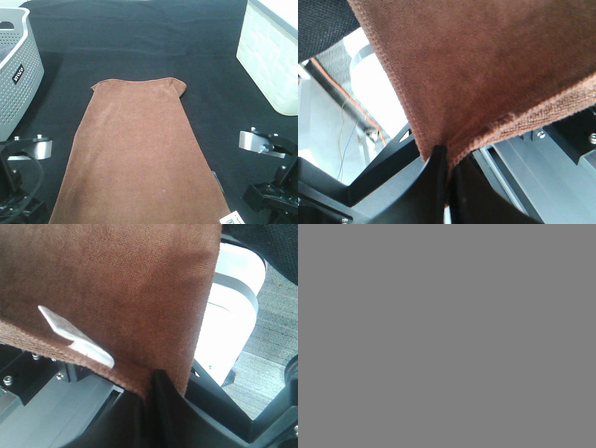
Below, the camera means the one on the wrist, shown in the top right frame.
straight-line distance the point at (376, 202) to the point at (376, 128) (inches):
39.6
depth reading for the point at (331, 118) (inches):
37.4
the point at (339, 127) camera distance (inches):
38.4
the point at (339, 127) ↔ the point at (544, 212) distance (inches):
35.0
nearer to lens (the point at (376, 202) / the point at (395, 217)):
point at (395, 217)
